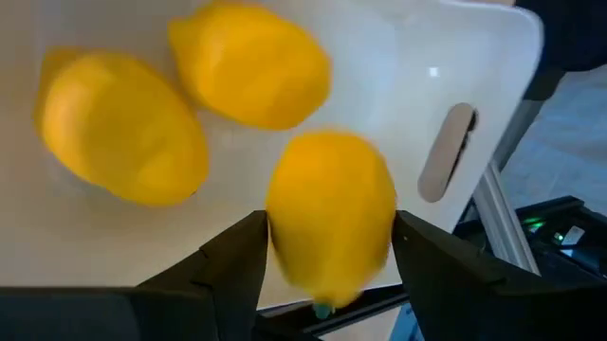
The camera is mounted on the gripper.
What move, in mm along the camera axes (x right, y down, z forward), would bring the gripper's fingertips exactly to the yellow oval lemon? (-2, -6, -13)
